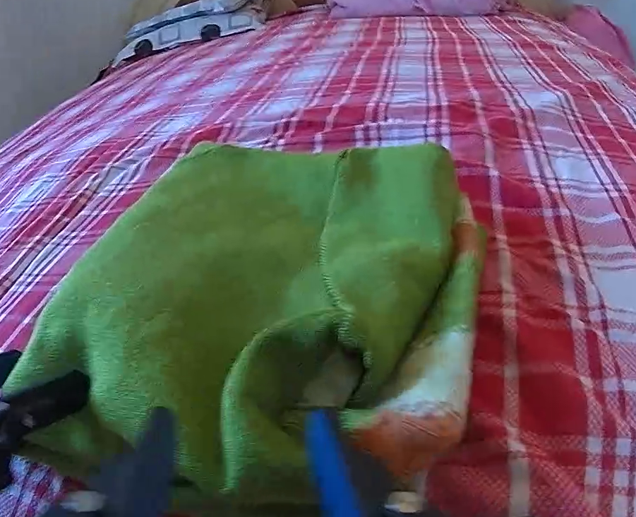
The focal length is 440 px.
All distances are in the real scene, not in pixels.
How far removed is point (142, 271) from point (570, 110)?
0.485m

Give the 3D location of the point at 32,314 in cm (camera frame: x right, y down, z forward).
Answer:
(-22.3, 4.0, 28.5)

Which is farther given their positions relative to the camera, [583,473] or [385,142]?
[385,142]

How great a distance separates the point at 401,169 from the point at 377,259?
84mm

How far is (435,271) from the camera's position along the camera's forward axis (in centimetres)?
18.4

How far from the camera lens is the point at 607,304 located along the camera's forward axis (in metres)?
0.204

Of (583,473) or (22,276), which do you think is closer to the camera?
(583,473)

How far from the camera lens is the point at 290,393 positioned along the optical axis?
0.141 metres

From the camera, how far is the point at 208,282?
19.0cm

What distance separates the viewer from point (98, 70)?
1.867 metres

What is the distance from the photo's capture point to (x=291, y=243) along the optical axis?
0.221 m

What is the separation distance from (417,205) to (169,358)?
0.142 metres

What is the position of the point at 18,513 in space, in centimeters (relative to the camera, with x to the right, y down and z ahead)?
(-13.9, 12.0, 14.2)

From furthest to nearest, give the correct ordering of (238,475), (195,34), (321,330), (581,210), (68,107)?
(195,34)
(68,107)
(581,210)
(321,330)
(238,475)

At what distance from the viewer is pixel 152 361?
0.151 meters

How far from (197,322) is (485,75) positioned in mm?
560

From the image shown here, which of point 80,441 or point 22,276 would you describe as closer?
point 80,441

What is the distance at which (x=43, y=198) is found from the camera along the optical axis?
47.3 cm

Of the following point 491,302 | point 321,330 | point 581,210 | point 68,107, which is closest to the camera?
point 321,330

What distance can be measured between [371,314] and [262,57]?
0.842 m

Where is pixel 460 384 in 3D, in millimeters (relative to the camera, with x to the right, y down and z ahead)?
(50, 41, 139)

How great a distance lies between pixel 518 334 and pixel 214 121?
1.569ft

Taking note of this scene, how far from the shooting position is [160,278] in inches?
7.39
